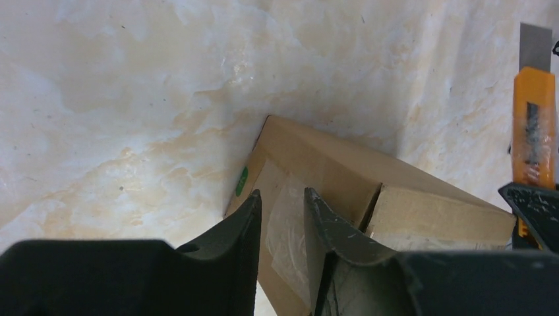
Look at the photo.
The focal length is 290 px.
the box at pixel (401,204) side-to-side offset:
5.6 cm right.
